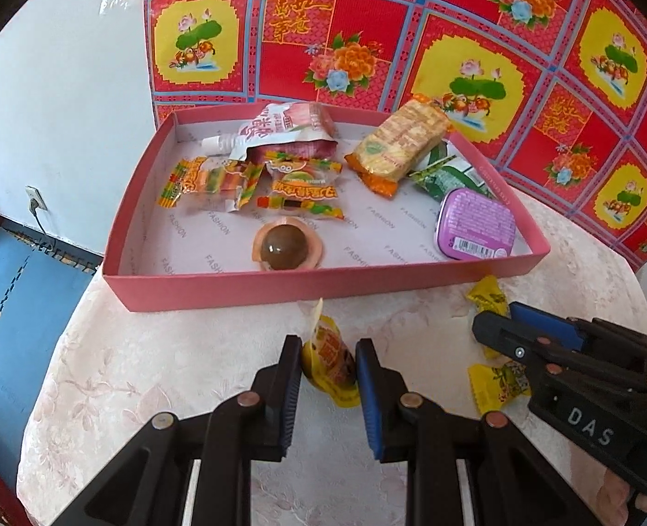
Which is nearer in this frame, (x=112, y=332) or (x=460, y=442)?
(x=460, y=442)

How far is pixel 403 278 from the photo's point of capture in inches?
5.49

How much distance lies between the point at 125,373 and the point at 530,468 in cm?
15.8

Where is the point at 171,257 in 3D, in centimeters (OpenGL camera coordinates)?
(-8.5, 0.4, -14.2)

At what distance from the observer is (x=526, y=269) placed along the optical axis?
17.7 cm

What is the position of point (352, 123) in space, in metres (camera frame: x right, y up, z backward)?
(0.027, 0.130, -0.240)

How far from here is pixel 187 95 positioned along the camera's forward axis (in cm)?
26.5

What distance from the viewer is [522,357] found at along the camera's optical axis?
9.9 centimetres

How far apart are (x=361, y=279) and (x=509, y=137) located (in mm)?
262

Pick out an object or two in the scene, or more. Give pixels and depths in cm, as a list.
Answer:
- purple tin (476, 225): 16.1 cm
- biscuit pack (400, 142): 19.4 cm
- shallow tray (208, 287): 11.2 cm
- small yellow jelly cup (331, 364): 10.1 cm
- brown jelly cup (287, 248): 14.3 cm
- pink pouch (287, 130): 17.6 cm

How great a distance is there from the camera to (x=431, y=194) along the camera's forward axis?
21.5 centimetres

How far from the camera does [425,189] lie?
0.204m

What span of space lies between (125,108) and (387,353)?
0.441m

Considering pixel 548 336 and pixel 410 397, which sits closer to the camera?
pixel 410 397

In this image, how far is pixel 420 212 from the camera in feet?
0.659

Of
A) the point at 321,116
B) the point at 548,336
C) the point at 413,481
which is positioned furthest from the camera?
the point at 321,116

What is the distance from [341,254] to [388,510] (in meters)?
0.138

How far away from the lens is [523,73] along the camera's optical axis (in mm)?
179
